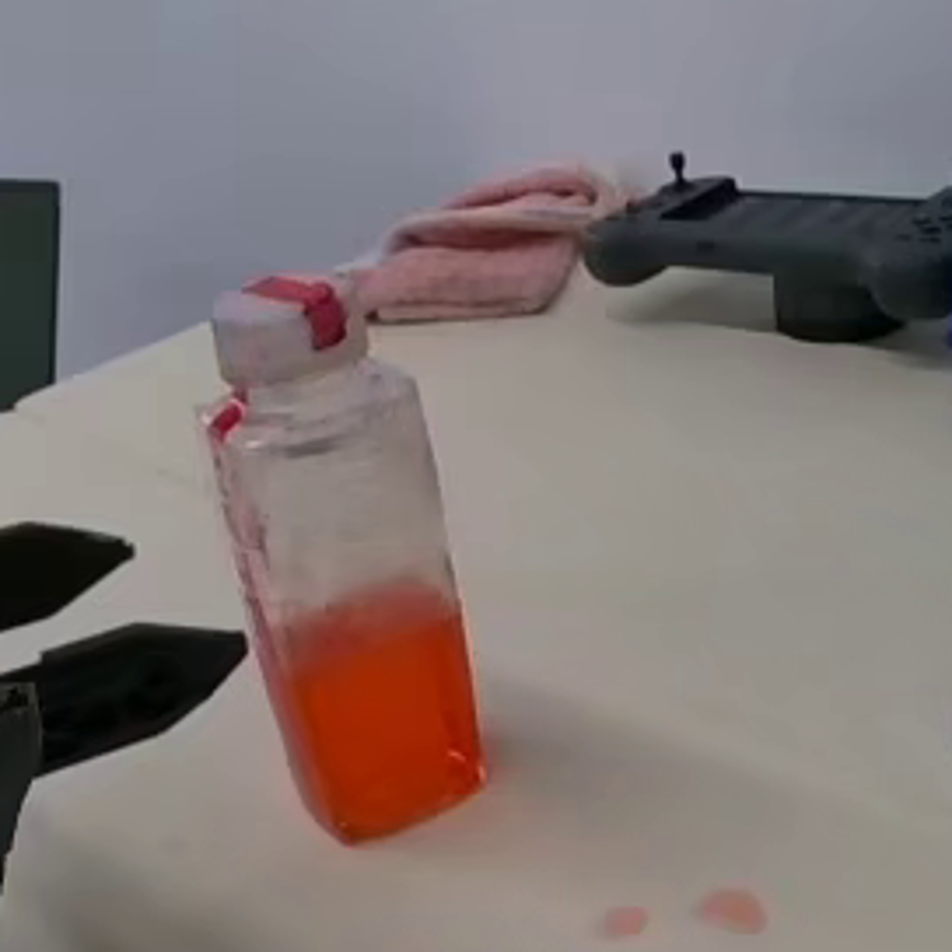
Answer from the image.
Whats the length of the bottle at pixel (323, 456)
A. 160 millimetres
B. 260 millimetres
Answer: A.
